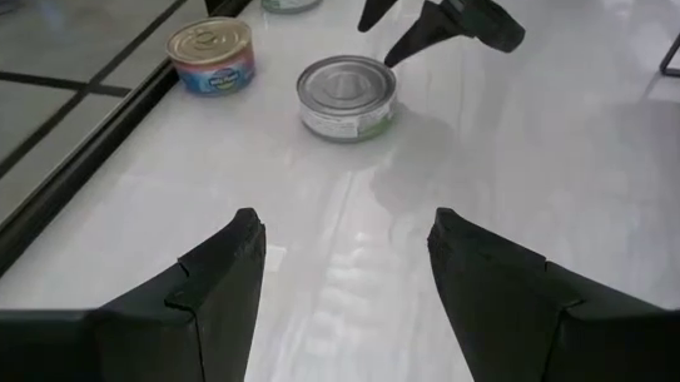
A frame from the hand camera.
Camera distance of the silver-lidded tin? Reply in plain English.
The camera sees the silver-lidded tin at a depth of 35.3 cm.
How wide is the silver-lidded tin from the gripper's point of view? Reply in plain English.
The width of the silver-lidded tin is 8.4 cm.
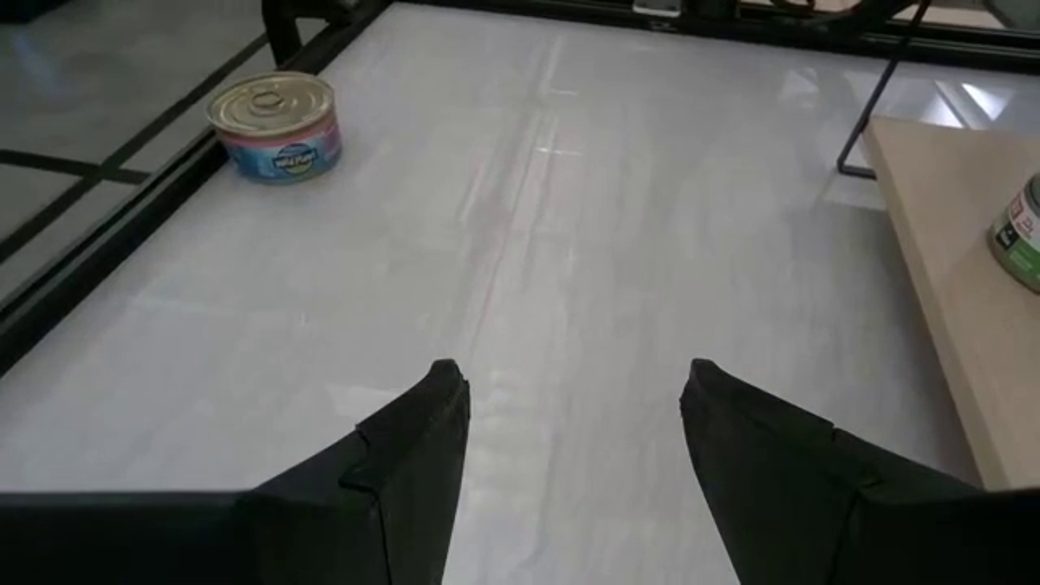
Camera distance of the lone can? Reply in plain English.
The camera sees the lone can at a depth of 35.4 cm.
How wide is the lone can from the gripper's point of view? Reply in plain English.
The width of the lone can is 7.7 cm.
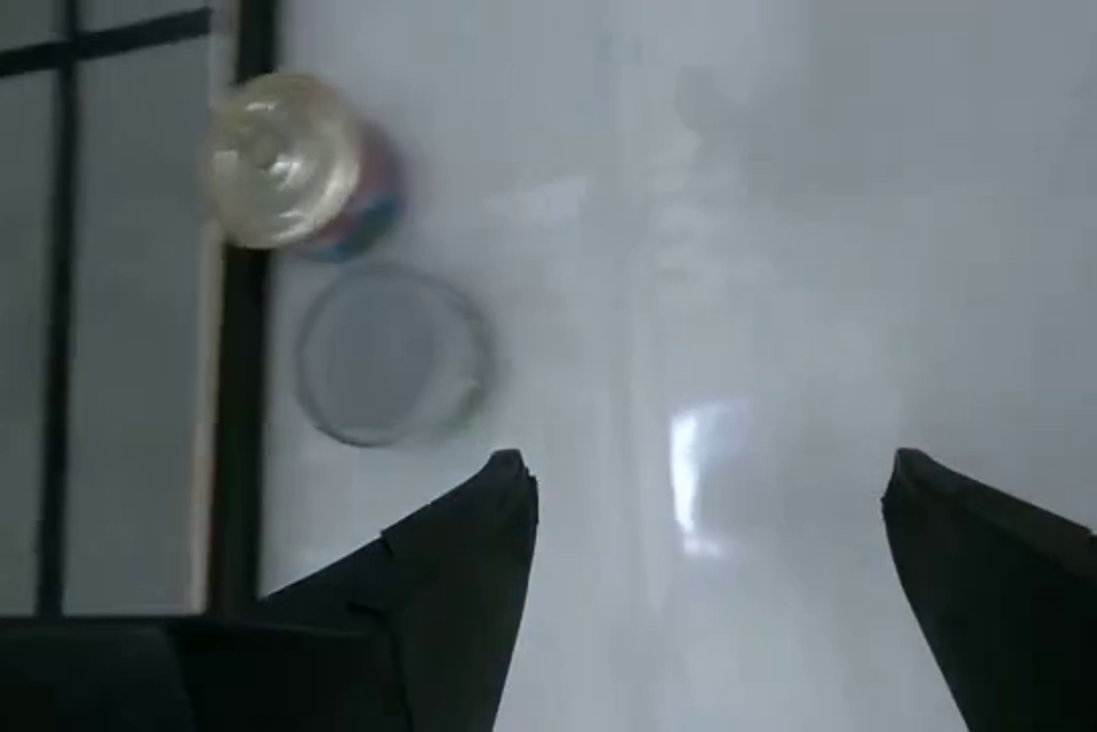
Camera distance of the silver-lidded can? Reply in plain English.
The camera sees the silver-lidded can at a depth of 30.2 cm.
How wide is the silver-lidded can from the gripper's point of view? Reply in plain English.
The width of the silver-lidded can is 8.5 cm.
